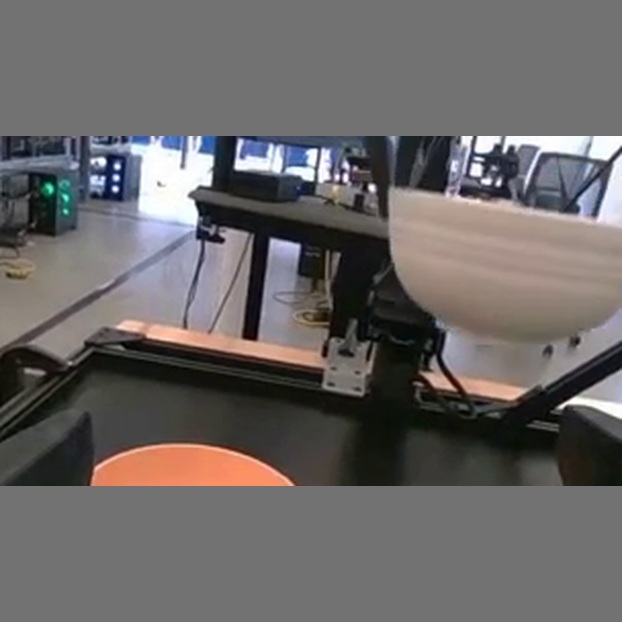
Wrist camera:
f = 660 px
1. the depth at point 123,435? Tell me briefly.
Roughly 0.635 metres from the viewpoint.
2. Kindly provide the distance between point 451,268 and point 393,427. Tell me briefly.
Around 0.431 metres.
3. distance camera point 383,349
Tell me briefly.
Maybe 0.768 metres.
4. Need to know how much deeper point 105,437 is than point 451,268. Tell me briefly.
It's 0.289 metres deeper.
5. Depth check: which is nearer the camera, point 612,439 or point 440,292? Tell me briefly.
Looks like point 612,439.
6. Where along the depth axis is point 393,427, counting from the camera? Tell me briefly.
Point 393,427 sits about 0.740 metres away.
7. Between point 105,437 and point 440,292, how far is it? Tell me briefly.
0.407 metres
